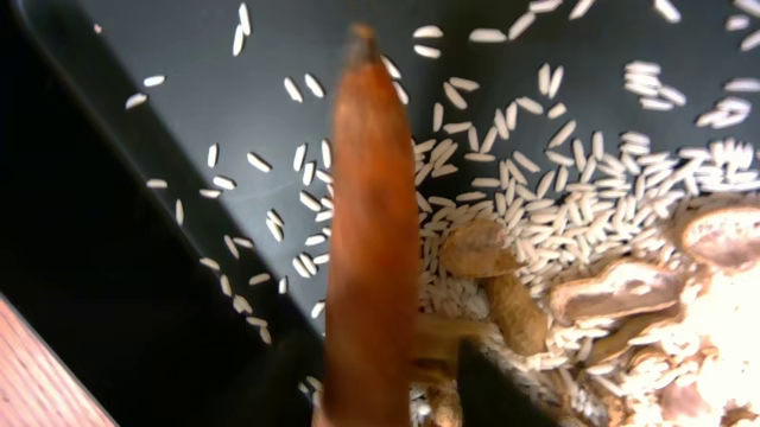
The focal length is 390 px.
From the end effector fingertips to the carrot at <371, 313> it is 0.021 metres.
